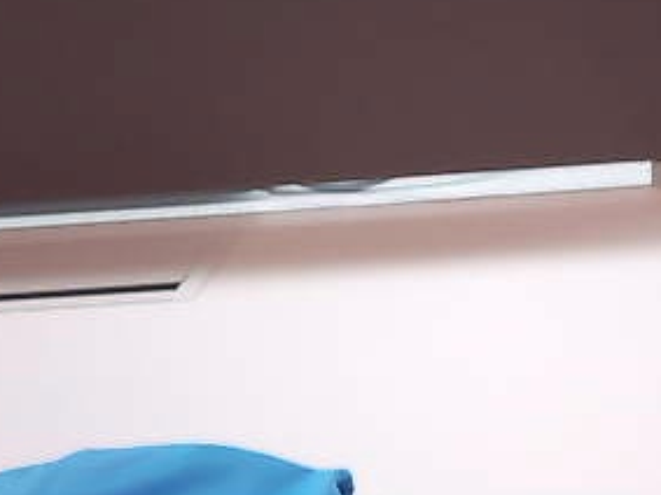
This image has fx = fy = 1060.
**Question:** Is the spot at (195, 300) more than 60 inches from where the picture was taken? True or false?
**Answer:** False

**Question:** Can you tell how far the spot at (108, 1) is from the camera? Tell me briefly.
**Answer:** Somewhere near 29.0 inches.

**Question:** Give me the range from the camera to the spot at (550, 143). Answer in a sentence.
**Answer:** It's 29.1 inches away.

